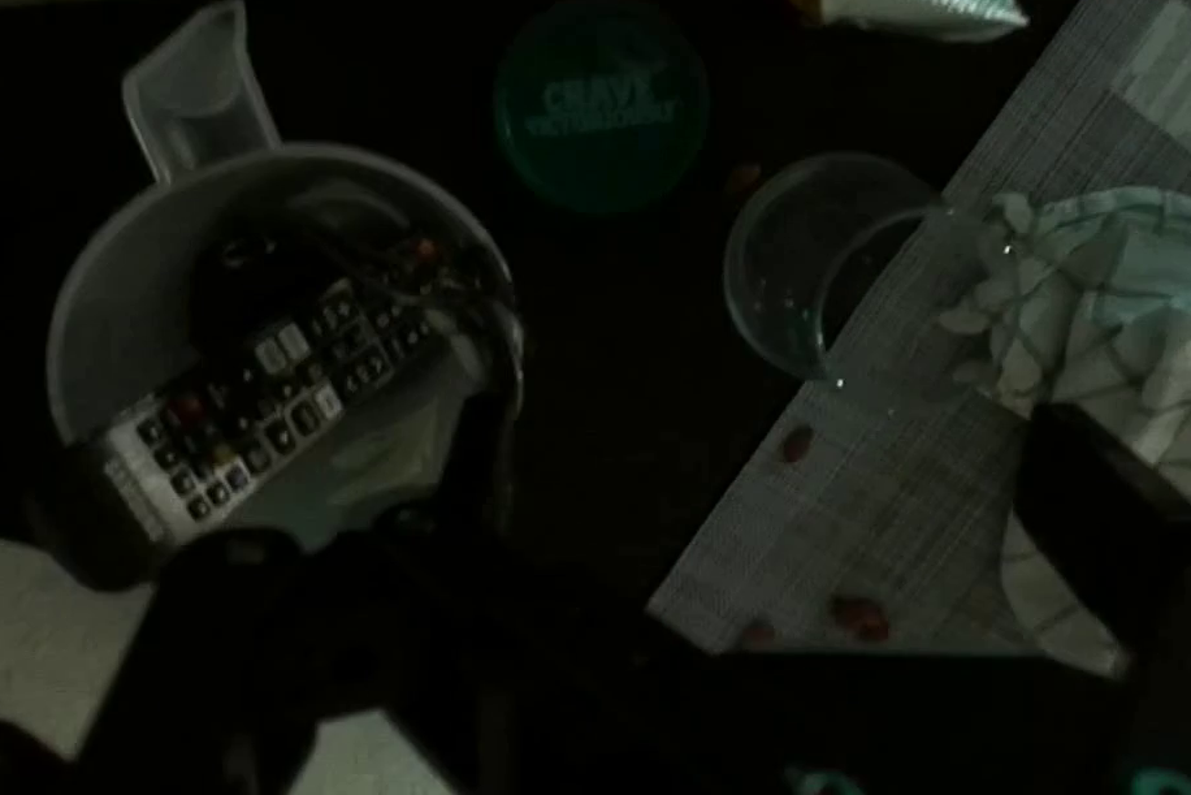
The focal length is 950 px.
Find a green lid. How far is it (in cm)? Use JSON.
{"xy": [601, 107], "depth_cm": 37.2}
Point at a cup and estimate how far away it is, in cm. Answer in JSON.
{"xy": [113, 302], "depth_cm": 27.3}
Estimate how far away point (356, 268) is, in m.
0.317
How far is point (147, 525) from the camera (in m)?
0.254
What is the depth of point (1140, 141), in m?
0.410
